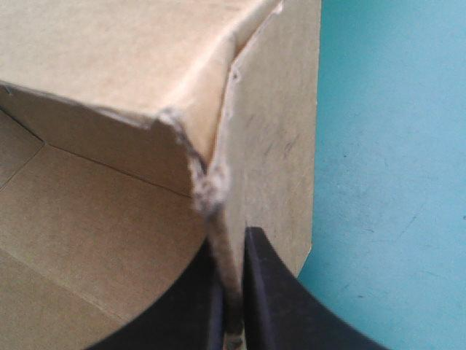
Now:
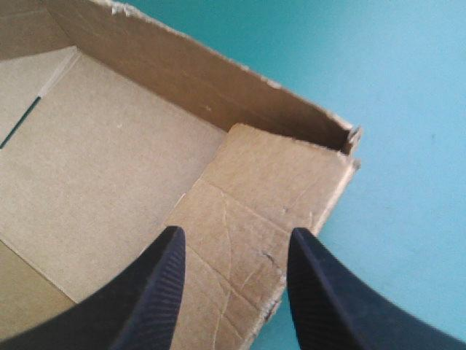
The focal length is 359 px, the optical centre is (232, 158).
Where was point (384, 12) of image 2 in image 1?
out of view
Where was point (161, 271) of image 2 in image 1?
on the gripper
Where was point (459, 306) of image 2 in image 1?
out of view
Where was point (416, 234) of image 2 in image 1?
out of view
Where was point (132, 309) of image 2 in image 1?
on the gripper
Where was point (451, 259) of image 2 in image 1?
out of view
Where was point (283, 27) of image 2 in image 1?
out of view
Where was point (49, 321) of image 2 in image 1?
on the gripper
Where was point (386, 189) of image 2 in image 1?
out of view
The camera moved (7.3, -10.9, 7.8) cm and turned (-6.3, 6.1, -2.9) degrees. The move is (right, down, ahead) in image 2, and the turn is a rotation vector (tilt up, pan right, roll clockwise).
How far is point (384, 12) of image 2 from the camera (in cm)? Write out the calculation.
Match in image 1: out of view, so can't triangulate
Estimated depth: about 31.1 cm
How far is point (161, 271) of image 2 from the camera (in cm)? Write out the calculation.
Match in image 1: it moves with the camera, so can't triangulate
Estimated depth: about 8.9 cm
